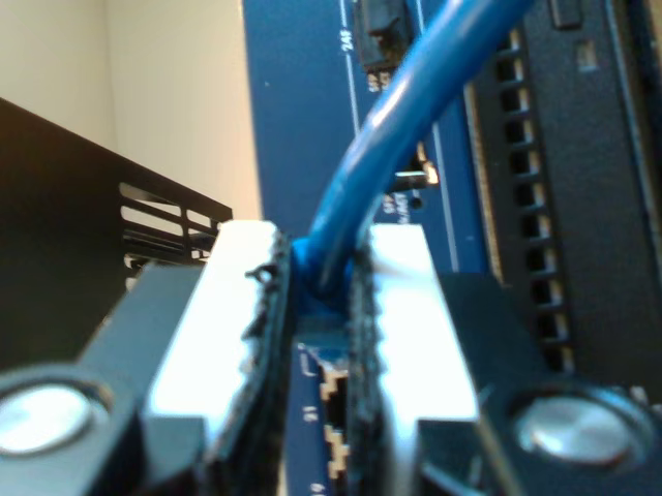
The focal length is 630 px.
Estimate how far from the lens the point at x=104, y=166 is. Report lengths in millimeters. 369 mm.
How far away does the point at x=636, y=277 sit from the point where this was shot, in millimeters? 104 mm.
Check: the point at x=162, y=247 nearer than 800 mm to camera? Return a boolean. True
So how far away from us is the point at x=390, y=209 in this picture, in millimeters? 125 mm.
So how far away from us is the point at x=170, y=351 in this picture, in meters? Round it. 0.07 m.
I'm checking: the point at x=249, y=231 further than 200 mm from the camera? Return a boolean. False
